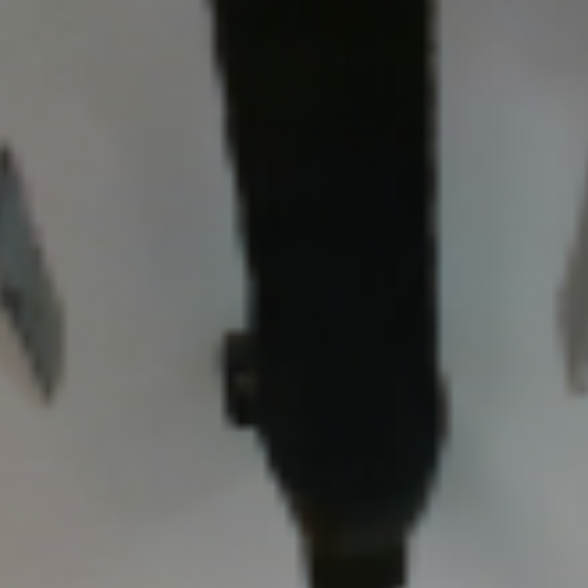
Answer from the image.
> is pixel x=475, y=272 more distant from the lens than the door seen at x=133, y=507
no
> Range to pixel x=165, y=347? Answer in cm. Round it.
~29 cm
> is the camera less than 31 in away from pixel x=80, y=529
yes
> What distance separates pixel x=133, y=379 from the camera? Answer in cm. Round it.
~29 cm
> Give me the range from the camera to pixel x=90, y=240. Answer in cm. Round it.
~27 cm
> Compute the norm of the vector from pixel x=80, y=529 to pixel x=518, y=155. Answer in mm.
~163 mm
